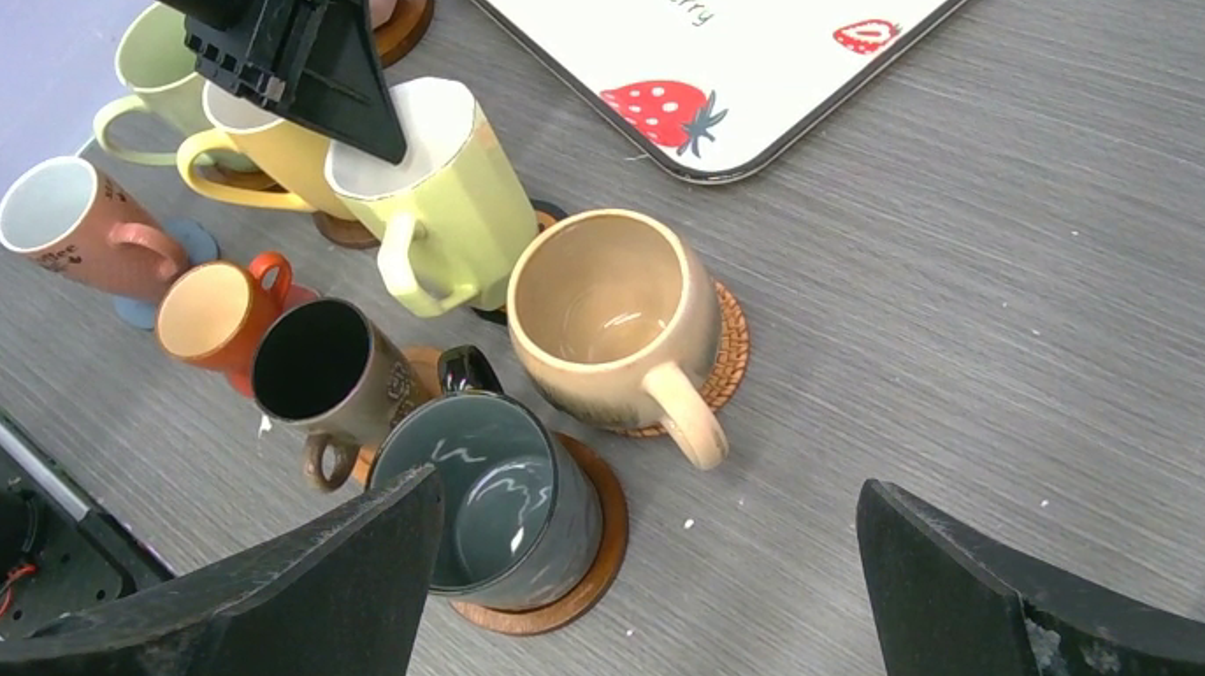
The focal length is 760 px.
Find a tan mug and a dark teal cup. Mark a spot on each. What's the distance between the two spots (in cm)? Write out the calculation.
Tan mug: pixel (613, 308), depth ~ 41.6 cm
Dark teal cup: pixel (480, 462), depth ~ 36.2 cm
Gap across the image ~ 10.1 cm
Depth gap = 41.6 - 36.2 = 5.4 cm
Total distance = sqrt(gap across the image**2 + depth gap**2) = sqrt(10.1**2 + 5.4**2) = 11.5 cm
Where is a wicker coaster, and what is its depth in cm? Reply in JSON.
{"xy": [520, 624], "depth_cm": 38.3}
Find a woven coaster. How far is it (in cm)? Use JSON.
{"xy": [397, 35], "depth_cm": 56.1}
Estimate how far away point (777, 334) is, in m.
0.42
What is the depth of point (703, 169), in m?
0.46
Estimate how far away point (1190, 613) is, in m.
0.33
